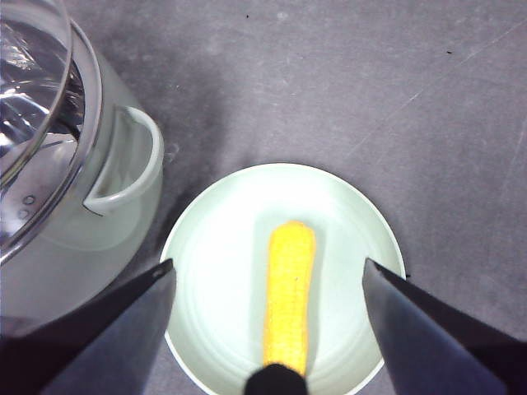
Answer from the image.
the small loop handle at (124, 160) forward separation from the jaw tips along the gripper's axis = 13 centimeters
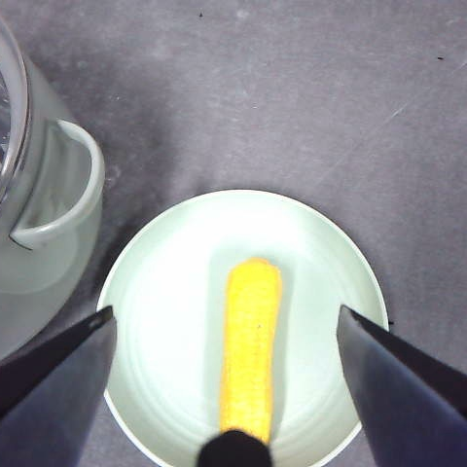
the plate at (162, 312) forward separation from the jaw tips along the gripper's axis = 17 centimeters
